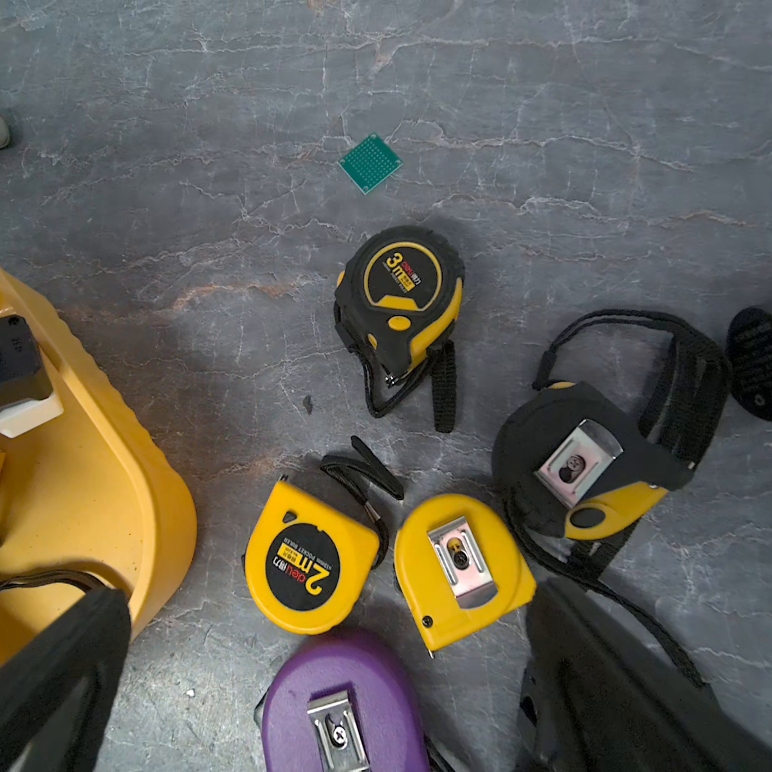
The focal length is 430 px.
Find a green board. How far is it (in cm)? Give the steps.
Position in the image: (368, 162)
Edge pixels: (351, 179), (388, 147)
Size in pixels = √((388 - 351)² + (179 - 147)²) = 49 px
True size ≈ 3.0 cm
Depth = focal length · true size / size in pixels = 430 · 3.0 / 49 = 26.3 cm
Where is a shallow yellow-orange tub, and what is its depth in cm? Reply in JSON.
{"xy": [94, 507], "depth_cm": 25.7}
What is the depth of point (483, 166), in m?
0.26
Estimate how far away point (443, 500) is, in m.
0.20
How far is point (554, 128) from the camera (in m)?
0.26
